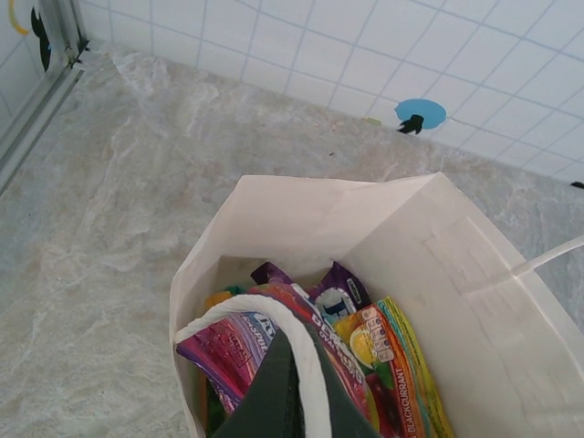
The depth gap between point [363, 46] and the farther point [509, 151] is 5.5 in.
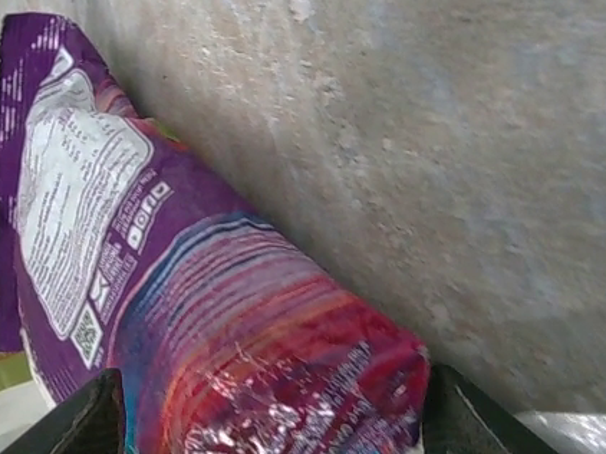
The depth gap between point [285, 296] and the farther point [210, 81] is 1.2 in.
